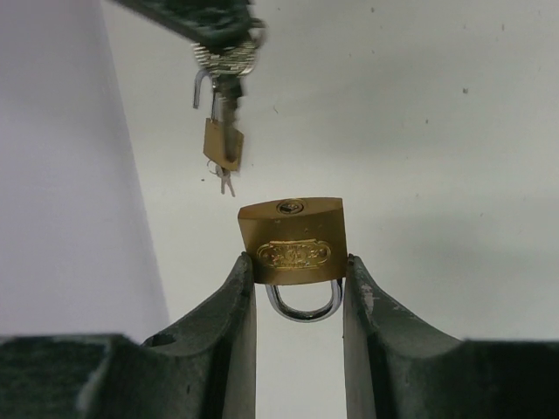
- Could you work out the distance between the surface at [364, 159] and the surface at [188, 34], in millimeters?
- Straight line: 295 millimeters.
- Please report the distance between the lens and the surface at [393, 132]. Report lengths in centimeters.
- The camera is 33.4 centimeters from the surface at [393, 132].
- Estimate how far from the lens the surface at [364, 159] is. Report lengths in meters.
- 0.363 meters.
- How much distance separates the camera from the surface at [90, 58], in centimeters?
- Depth: 69.9 centimeters.
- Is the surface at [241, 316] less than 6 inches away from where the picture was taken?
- yes
